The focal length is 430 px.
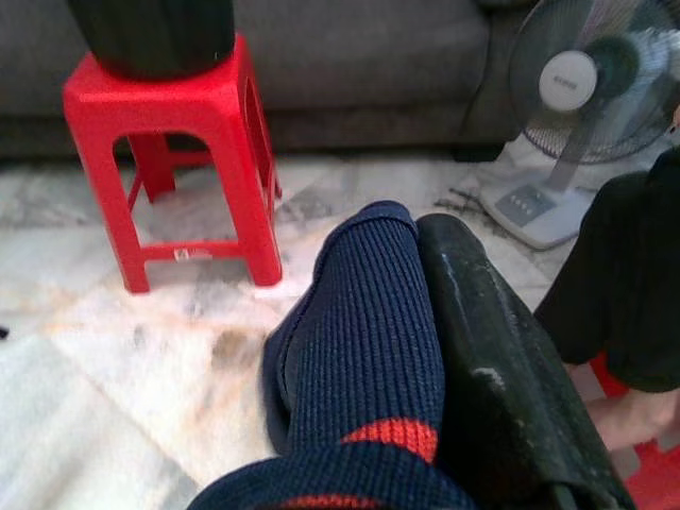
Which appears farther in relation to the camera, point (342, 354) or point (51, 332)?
point (51, 332)

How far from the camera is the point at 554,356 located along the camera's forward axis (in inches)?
2.51

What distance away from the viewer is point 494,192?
3.599 feet

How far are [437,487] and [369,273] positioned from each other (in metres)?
0.032

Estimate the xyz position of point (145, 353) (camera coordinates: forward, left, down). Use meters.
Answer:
(0.826, 0.377, 0.195)

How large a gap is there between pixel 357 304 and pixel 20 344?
99.9cm

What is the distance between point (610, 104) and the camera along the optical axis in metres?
0.833

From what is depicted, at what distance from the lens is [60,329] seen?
2.794 ft

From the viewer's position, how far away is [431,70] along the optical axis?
0.948 meters

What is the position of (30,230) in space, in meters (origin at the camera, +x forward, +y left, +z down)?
(1.022, 0.741, -0.052)

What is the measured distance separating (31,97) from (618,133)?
120.9cm

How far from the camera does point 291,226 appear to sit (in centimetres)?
105.0

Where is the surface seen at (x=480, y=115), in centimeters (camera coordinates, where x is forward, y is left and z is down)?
(108.9, -35.5, -34.6)

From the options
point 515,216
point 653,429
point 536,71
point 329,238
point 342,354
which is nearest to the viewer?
point 342,354

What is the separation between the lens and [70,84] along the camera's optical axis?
657mm

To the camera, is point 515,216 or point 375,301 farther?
point 515,216

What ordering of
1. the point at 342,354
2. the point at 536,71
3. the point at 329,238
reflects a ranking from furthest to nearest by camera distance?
1. the point at 536,71
2. the point at 329,238
3. the point at 342,354

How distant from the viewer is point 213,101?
0.649 metres

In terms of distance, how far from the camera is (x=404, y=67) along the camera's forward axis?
3.068ft

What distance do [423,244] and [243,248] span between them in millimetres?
799

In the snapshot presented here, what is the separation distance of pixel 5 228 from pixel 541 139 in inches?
49.06

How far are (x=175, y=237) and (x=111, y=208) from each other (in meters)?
0.283

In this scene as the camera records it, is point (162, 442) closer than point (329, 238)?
No
